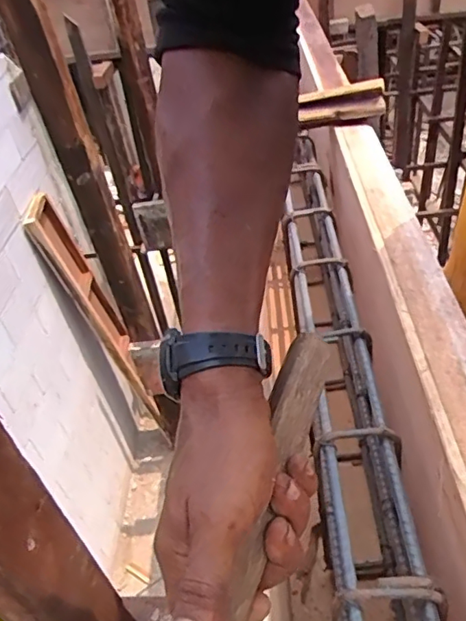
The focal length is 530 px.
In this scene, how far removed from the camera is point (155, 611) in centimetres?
64.5

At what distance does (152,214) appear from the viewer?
149.0 cm

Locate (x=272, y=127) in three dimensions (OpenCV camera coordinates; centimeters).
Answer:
(2.5, -10.9, 32.1)

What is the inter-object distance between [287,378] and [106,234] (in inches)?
24.54

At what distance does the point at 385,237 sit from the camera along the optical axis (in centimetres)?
67.8

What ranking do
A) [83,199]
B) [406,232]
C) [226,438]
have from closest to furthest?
[226,438] → [406,232] → [83,199]

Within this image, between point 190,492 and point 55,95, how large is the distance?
2.222 ft

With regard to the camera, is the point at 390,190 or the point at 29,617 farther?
the point at 390,190

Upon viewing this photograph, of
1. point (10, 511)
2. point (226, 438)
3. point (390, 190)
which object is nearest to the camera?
point (226, 438)

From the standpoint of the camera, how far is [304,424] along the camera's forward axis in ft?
1.016

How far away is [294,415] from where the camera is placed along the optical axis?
30.8 cm

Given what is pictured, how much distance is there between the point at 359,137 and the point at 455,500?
66.1 centimetres

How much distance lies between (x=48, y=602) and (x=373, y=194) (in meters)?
0.622

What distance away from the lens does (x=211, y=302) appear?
0.924 feet

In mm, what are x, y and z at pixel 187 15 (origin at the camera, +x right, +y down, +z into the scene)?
(-23, -159, 297)

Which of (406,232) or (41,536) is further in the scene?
(406,232)

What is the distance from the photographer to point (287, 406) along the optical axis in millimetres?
308

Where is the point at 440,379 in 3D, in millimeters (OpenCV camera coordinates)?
(198, 66, 489)

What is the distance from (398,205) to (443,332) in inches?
10.24

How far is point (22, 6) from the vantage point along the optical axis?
70.1 cm

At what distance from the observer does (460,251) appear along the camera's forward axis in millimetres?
856

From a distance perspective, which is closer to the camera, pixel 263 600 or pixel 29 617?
pixel 263 600

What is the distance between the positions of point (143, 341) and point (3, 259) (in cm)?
191.6
